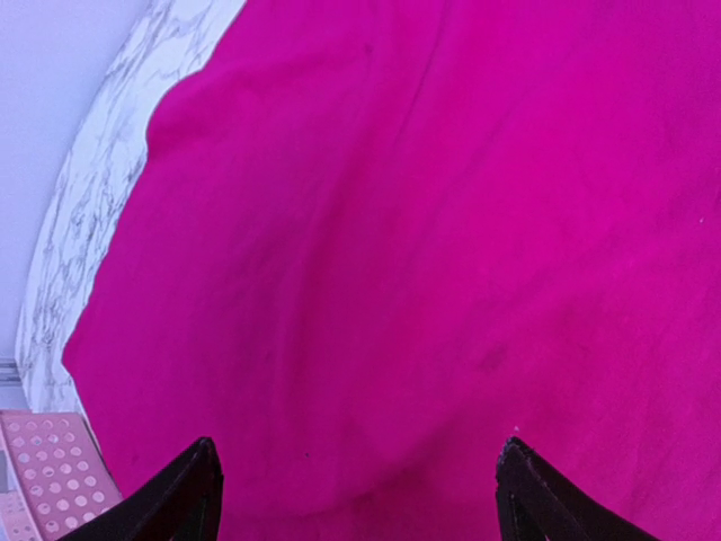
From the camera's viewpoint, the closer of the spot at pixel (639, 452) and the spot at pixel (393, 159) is the spot at pixel (639, 452).
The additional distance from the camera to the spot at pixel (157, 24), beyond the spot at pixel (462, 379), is 0.16 m.
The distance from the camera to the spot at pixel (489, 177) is 0.13 m.
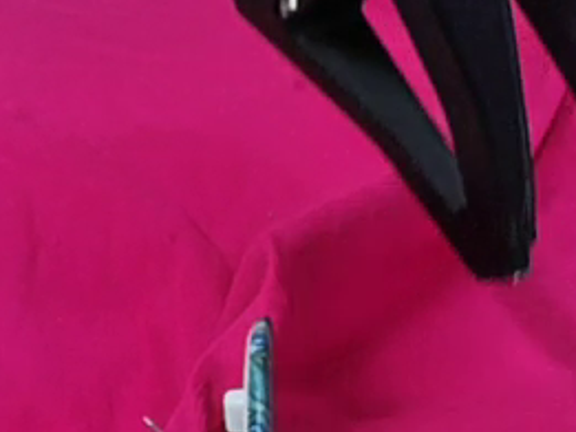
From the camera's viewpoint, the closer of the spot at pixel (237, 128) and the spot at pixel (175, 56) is the spot at pixel (237, 128).
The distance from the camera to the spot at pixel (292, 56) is 0.15 m.
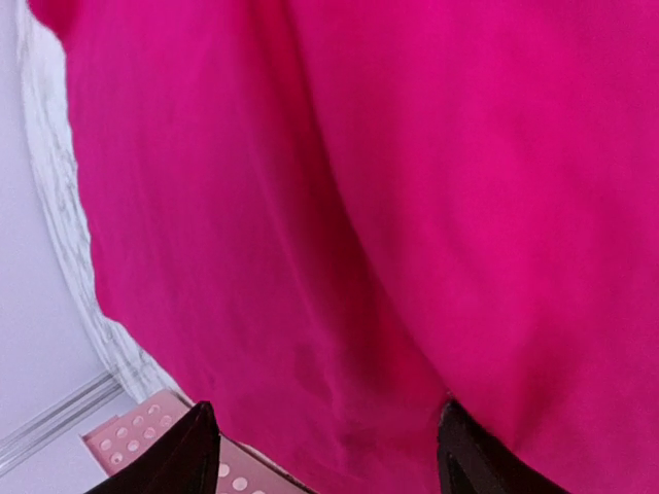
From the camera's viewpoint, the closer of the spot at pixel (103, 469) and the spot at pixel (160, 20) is the spot at pixel (160, 20).
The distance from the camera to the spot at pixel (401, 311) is 0.08 m.
